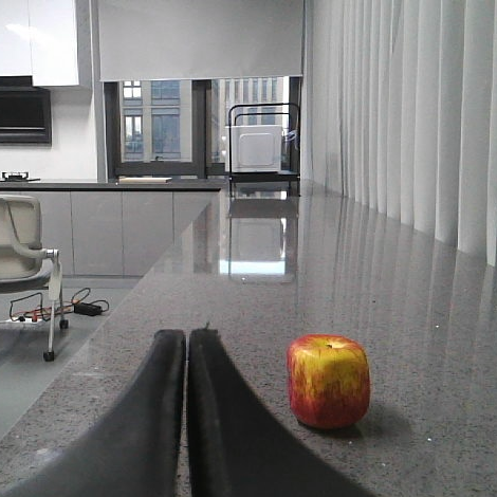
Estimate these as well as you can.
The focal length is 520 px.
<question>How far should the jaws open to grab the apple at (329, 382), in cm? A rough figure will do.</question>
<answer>In reality, the apple at (329, 382) is 6 centimetres wide.</answer>
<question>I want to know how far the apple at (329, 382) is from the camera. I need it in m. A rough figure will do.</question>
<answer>The camera sees the apple at (329, 382) at a depth of 0.39 metres.</answer>
